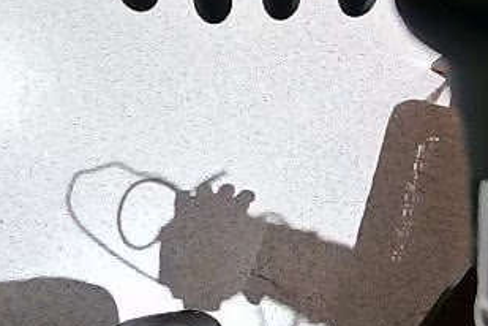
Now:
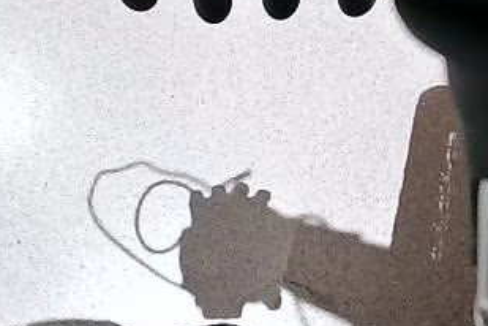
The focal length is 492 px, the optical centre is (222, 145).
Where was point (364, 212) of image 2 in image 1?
[331, 215]
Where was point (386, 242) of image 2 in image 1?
[350, 244]
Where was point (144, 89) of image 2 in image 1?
[132, 83]
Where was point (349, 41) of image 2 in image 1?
[331, 52]
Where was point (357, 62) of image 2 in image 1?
[337, 72]
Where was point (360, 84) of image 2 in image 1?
[338, 93]
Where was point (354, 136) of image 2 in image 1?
[329, 142]
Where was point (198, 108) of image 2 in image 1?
[182, 105]
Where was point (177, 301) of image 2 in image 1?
[149, 287]
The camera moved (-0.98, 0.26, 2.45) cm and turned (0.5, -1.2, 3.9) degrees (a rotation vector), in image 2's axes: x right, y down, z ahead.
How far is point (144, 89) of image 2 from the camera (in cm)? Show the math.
Match in image 1: (132, 83)
Lens distortion: small
Without the rotation = (132, 83) rotated by (-0.5, 1.2, -3.9) degrees = (139, 93)
Parallax in x = 139 − 144 = -5 px, too small to triangulate
Depth by eye ≈ 52.6 cm
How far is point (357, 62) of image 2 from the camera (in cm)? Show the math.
Match in image 1: (337, 72)
Lens distortion: small
Without the rotation = (337, 72) rotated by (-0.5, 1.2, -3.9) degrees = (343, 68)
Parallax in x = 343 − 357 = -14 px
Pixels from centre = 343 − 222 = 121 px
Depth = (focal length × move right − pixels from centre × move ahead) ÷ parallax = (492 × (-0.98) − 121 × 2.45) ÷ (-14) = (-482.16 − 296.45) ÷ (-14) = -778.61 ÷ (-14) = 55.6 cm
